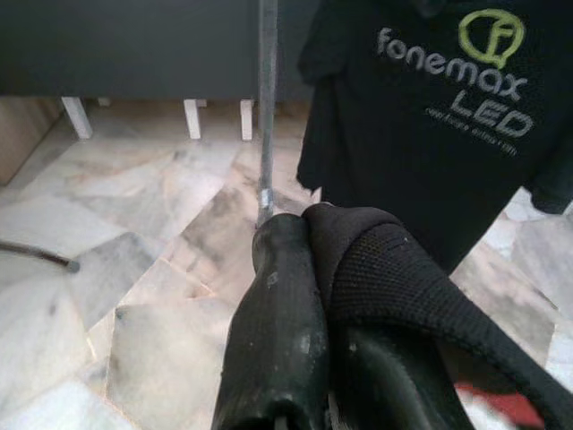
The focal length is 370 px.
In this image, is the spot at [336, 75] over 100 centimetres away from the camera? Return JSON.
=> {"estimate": false}
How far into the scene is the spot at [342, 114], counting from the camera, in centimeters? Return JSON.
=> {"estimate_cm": 65.4}
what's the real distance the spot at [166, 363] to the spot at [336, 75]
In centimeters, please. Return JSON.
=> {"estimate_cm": 67.2}
